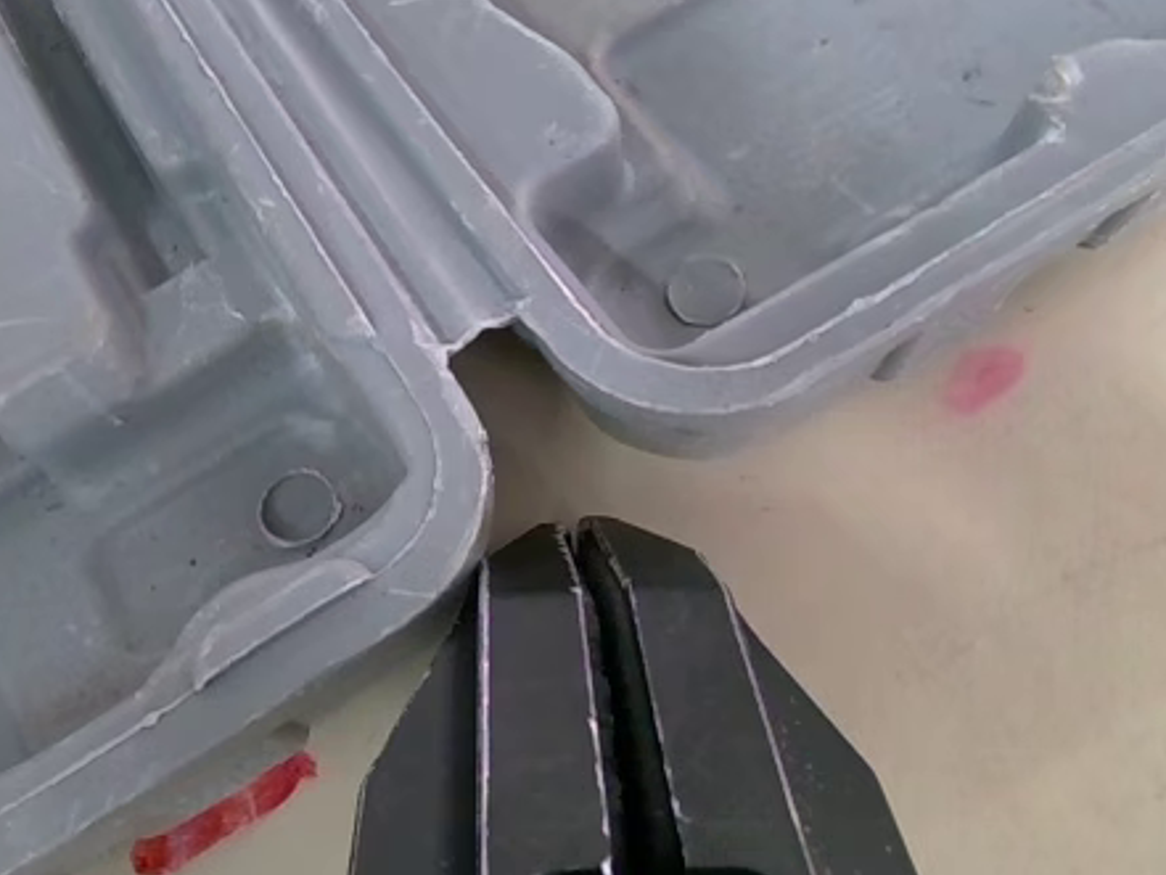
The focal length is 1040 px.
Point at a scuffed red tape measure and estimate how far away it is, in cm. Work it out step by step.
Location: (159, 855)
Opposite edges: (133, 869), (316, 768)
Apparent span = sqrt((316 - 133)^2 + (869 - 768)^2) = 209 px
Real span: about 2.0 cm
Distance = focal length * real span / apparent span = 1040 * 2.0 / 209 = 10.0 cm
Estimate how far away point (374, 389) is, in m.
0.087
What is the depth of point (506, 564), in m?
0.086
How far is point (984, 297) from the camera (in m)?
0.090
